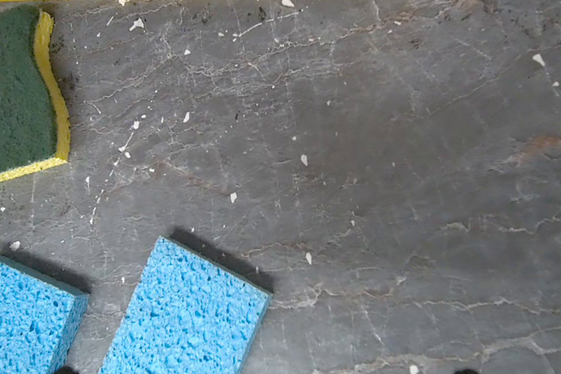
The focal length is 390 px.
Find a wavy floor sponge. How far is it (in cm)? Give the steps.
Location: (5, 86)
Edges: (0, 13), (18, 176)
Size in the image = √((18 − 0)² + (176 − 13)²) = 164 px
Actual size ≈ 11.3 cm
Distance from the camera = focal length × actual size / size in the image = 390 × 11.3 / 164 = 26.9 cm
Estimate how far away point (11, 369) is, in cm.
23.5
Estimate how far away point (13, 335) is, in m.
0.240
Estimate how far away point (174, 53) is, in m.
0.279
